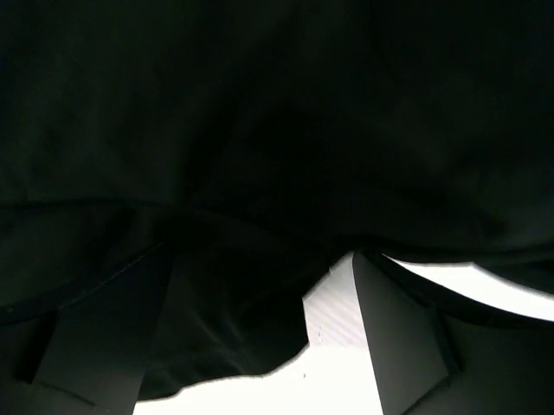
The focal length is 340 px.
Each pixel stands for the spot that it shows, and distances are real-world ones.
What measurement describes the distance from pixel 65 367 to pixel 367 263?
0.10m

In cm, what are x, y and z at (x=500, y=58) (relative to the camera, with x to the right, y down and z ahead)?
(8.5, -5.8, 12.5)

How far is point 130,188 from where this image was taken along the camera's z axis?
144 millimetres

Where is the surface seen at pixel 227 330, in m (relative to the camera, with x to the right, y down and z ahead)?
(-0.023, 0.058, 0.165)

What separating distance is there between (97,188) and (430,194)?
0.14 metres

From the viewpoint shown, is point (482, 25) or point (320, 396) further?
point (320, 396)

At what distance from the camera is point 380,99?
0.13 m

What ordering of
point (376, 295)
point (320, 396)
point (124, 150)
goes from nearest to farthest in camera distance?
point (376, 295), point (124, 150), point (320, 396)

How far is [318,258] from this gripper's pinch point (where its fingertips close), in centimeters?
2.7

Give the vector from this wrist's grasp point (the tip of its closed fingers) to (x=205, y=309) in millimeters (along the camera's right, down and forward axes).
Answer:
(-27, 30, 14)

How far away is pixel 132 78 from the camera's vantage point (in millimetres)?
131

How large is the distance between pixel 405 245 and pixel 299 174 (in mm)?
57

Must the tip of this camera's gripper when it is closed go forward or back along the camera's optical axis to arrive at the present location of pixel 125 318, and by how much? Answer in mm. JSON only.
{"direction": "back", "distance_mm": 44}

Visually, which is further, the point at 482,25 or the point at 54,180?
the point at 54,180

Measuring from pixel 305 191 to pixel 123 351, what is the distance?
0.09 metres

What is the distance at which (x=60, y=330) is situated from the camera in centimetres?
7.3

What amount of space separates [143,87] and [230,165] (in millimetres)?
46

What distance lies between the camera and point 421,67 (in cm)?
12.7

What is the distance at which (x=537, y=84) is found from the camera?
127mm

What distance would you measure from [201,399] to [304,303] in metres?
0.09

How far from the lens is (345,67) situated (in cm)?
12.7

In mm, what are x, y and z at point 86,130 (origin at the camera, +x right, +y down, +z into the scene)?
(-77, -34, 137)

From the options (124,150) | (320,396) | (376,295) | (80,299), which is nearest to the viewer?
(80,299)

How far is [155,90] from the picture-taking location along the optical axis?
132 millimetres

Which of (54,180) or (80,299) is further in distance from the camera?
(54,180)

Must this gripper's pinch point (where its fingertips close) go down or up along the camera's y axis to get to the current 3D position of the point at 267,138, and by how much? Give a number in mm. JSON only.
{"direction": "up", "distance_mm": 47}

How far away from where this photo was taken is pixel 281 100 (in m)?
0.13
